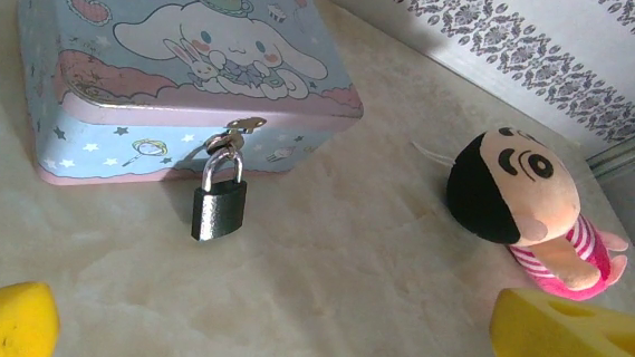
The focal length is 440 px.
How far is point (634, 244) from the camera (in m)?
0.709
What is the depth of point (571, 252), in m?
0.368
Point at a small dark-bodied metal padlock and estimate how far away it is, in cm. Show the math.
Pixel: (219, 203)
Edges: (215, 237), (225, 146)
Size in pixels = sqrt((225 - 215)^2 + (237 - 146)^2) = 92 px
Actual size ≈ 5.1 cm
Distance from the camera = focal length * actual size / size in pixels = 440 * 5.1 / 92 = 24.4 cm
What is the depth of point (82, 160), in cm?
20.2
